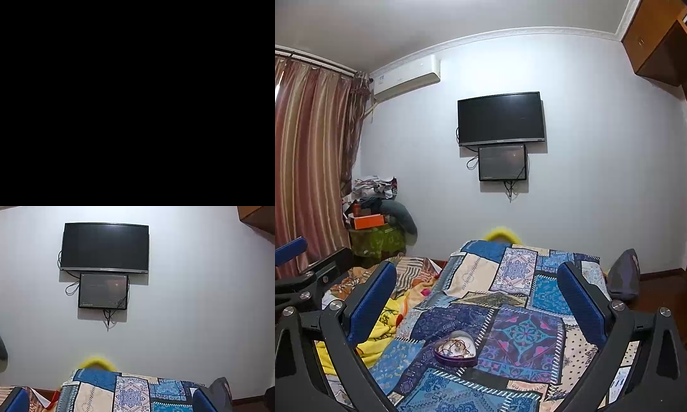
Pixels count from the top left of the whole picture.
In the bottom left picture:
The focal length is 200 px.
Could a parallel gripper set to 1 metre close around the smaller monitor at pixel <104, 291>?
Yep

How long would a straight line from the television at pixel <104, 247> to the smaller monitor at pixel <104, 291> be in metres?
~0.38 metres

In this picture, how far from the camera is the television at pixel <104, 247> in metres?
~1.52 metres

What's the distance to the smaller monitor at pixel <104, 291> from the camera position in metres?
~1.56 metres

